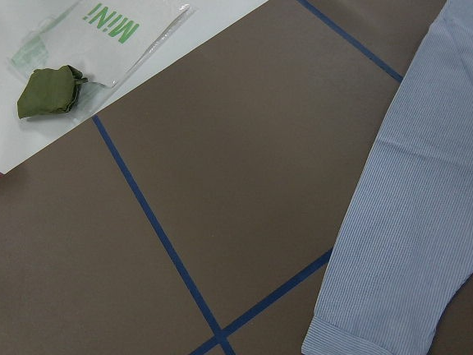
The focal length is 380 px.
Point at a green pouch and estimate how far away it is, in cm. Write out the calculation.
Position in the image: (51, 92)
Endpoints: (21, 95), (80, 86)
Apparent size = √((80 − 21)² + (95 − 86)²) = 60 px
Real size ≈ 12.8 cm
Depth = focal length × real size / apparent size = 380 × 12.8 / 60 = 81.1 cm
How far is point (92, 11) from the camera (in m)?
0.91
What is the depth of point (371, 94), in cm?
54.5
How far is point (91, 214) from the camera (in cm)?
55.2
